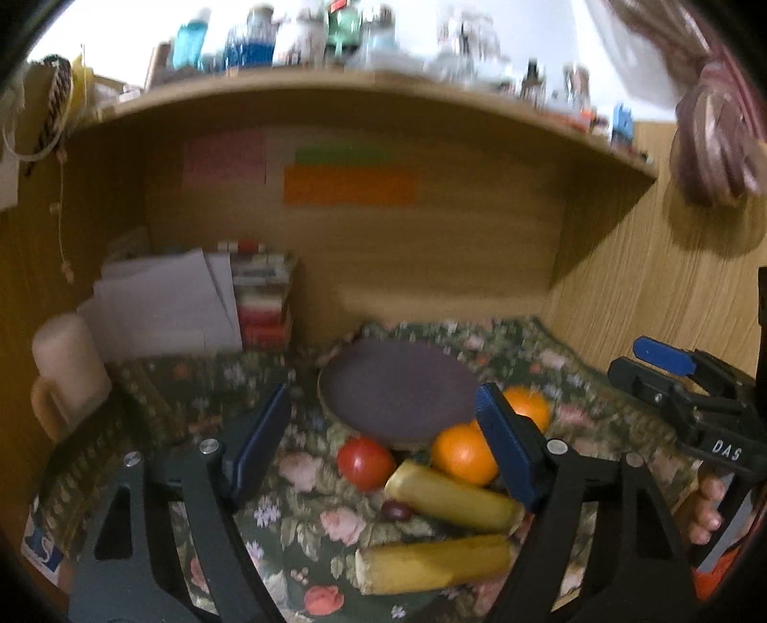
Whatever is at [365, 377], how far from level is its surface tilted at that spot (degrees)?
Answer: 7 degrees
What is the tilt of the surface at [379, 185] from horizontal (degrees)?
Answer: 88 degrees
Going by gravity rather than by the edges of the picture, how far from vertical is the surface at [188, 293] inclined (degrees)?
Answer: 4 degrees
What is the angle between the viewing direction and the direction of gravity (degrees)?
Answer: 66 degrees
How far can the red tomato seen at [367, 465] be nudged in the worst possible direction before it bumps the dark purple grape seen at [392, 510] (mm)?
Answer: 15 millimetres
